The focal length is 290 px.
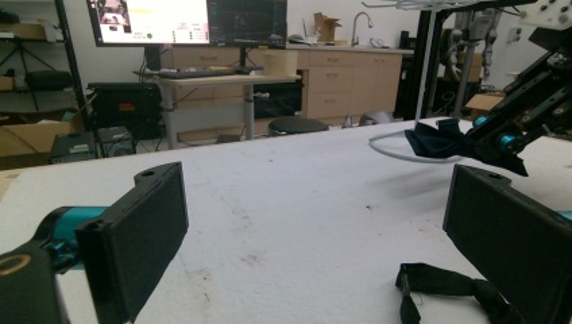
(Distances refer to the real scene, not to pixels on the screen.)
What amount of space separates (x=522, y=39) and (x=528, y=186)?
4.301m

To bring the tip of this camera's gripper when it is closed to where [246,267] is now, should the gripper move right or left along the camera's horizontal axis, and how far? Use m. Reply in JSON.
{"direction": "left", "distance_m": 0.036}

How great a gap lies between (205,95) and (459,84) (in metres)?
2.729

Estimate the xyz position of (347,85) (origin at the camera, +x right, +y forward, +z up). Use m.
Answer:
(0.654, 3.135, 0.816)

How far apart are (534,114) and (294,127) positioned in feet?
4.039

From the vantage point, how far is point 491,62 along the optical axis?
3287 millimetres

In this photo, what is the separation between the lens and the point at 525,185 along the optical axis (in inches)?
13.11

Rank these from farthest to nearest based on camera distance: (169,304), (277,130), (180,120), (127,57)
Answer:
(127,57) → (180,120) → (277,130) → (169,304)

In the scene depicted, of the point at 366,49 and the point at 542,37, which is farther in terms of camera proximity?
the point at 366,49

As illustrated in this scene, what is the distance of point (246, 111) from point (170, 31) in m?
0.704

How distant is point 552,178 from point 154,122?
2.594m

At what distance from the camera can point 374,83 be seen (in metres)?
3.267

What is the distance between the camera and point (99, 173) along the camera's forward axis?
1.104ft

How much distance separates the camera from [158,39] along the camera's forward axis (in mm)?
1538

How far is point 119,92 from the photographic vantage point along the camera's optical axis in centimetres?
231.0

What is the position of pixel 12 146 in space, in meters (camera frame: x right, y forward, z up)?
(-1.687, 1.794, 0.096)

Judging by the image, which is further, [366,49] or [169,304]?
[366,49]

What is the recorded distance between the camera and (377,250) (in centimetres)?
21.6

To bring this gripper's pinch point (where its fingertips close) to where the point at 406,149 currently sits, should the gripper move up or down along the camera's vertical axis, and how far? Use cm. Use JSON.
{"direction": "up", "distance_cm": 2.7}

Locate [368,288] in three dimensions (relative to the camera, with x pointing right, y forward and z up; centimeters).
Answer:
(5.1, 18.1, -7.8)

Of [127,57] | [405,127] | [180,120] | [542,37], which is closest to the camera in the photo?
[542,37]

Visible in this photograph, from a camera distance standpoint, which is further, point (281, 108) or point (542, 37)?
point (281, 108)

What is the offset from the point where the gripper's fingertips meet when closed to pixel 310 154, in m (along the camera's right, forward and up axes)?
(0.026, 0.304, 0.018)

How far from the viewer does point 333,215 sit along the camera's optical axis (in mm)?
263

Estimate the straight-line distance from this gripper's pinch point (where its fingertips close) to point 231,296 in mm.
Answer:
102

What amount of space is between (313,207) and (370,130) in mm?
323

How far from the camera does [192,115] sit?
1.852 m
